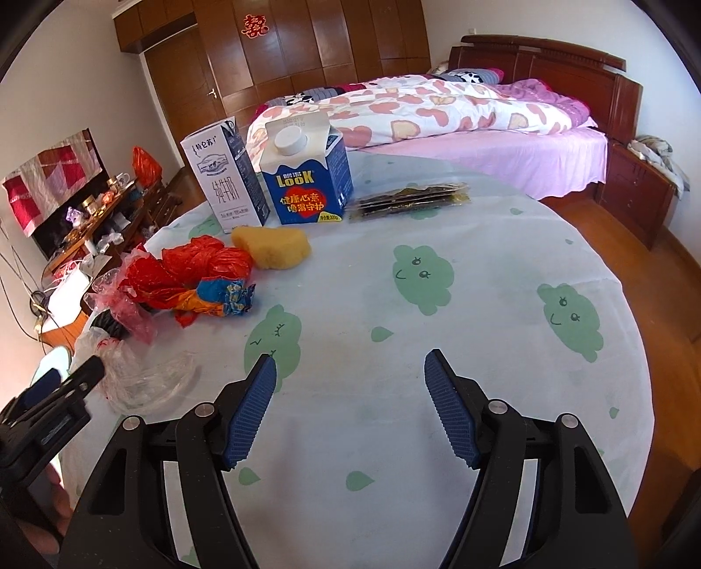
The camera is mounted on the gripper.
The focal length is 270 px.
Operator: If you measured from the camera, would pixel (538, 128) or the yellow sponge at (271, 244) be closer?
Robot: the yellow sponge at (271, 244)
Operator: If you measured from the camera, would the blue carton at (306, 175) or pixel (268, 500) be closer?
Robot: pixel (268, 500)
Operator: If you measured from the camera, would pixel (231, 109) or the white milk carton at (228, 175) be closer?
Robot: the white milk carton at (228, 175)
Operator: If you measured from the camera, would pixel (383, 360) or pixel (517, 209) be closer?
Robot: pixel (383, 360)
